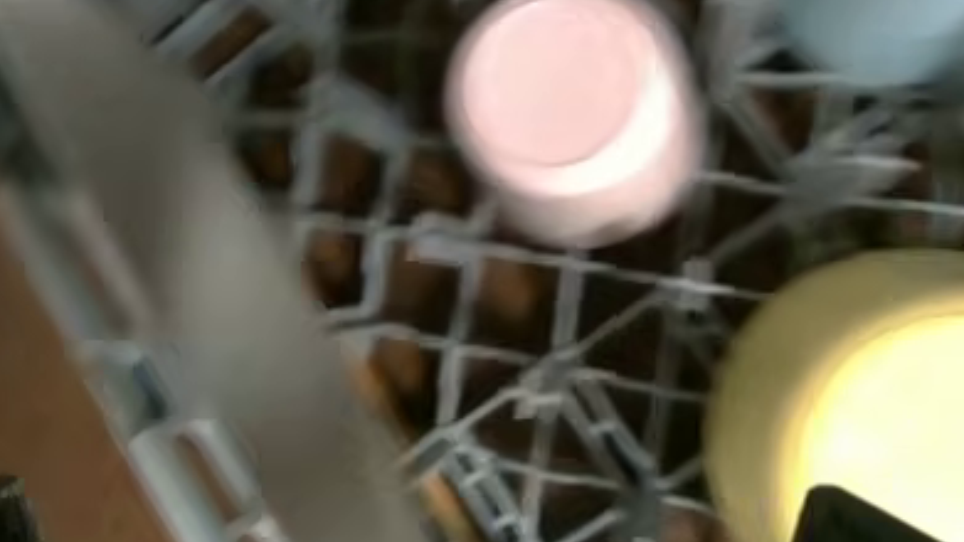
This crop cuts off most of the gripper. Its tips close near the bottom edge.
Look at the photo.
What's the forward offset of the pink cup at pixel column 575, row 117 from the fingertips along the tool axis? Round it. Approximately 13 cm.
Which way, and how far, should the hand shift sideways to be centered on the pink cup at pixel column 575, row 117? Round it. Right by 4 cm.
